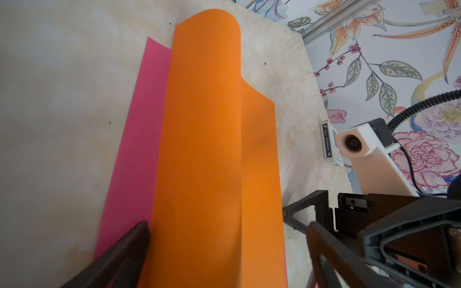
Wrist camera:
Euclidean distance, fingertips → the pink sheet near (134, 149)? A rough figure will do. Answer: 76 mm
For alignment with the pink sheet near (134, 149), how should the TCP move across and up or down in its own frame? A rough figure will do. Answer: left: 60 mm / up: 36 mm
